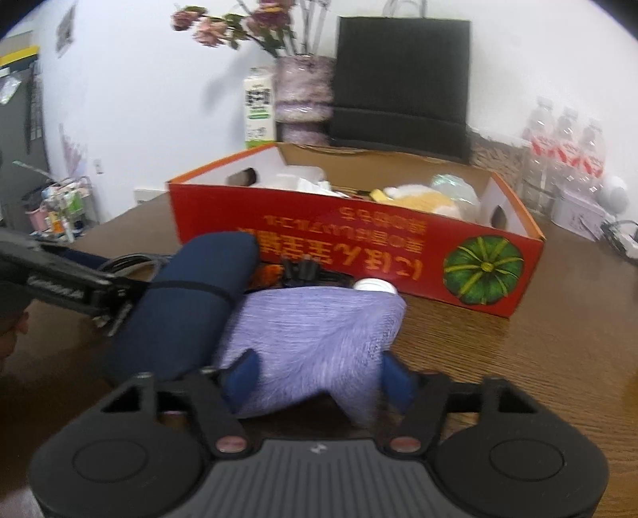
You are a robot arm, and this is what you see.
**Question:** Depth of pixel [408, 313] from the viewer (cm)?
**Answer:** 21.0 cm

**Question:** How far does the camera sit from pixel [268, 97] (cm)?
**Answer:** 55.3 cm

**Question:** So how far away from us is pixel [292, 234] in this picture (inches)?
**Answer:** 9.1 in

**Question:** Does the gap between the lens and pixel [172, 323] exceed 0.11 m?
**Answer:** yep

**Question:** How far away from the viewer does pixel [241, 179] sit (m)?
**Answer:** 0.350 m

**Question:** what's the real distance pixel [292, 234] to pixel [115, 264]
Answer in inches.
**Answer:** 7.1 in

